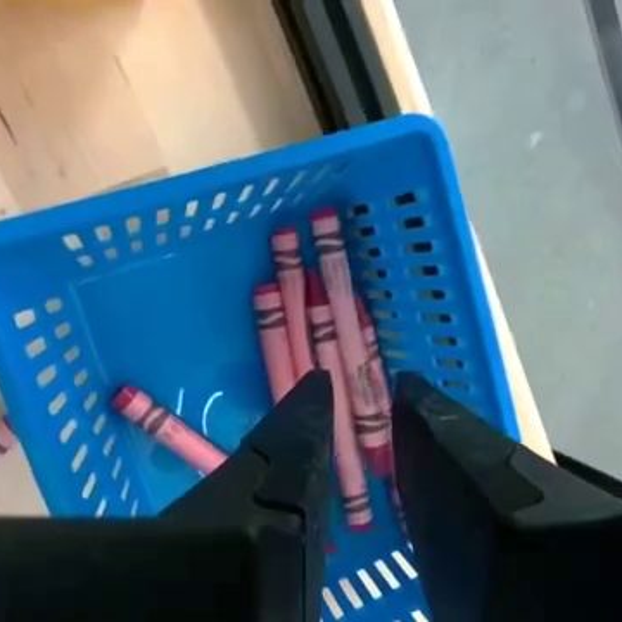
Q1. I need to center on the blue bin near [116, 329]. Shift left or right?
1. left 2. right
A1. 1. left

Q2. Along the gripper's pointing direction, would the blue bin near [116, 329] lie beyond a 0.97 inches advance?
1. No 2. Yes
A2. 2. Yes

